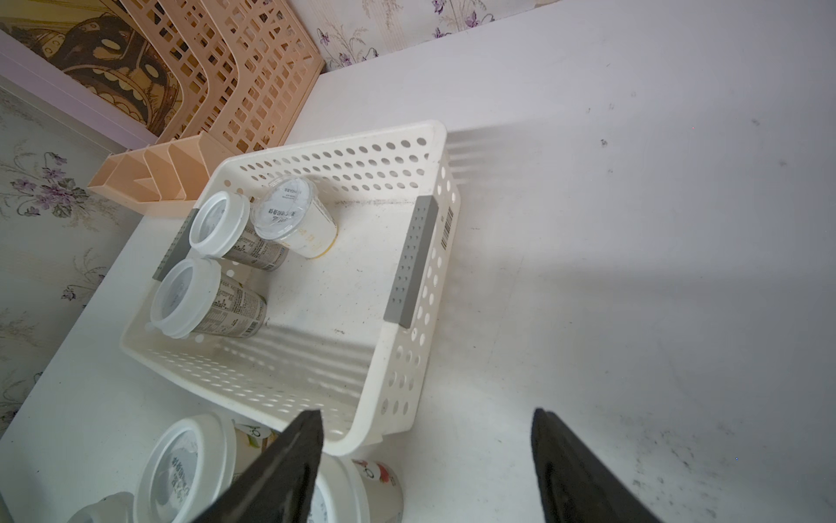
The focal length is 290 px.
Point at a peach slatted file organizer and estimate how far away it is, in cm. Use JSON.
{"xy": [155, 178], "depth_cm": 46.9}
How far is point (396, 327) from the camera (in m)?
0.17
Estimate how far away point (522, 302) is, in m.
0.22
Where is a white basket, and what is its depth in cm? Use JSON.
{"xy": [341, 362], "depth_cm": 26.3}
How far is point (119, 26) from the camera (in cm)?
43.9
